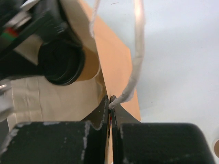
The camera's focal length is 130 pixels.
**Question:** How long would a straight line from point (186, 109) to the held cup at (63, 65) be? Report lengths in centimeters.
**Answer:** Just about 42.3 cm.

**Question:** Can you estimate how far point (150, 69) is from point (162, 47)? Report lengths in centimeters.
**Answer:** About 8.6 cm apart.

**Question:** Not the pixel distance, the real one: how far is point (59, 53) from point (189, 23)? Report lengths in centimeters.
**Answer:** 47.8 cm

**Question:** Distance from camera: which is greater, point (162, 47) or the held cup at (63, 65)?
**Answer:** Point (162, 47), it's more distant.

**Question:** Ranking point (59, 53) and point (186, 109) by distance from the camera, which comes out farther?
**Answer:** I think point (186, 109).

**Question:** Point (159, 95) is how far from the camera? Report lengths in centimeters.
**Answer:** It's roughly 43.8 cm from the lens.

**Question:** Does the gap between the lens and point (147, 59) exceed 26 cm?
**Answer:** yes

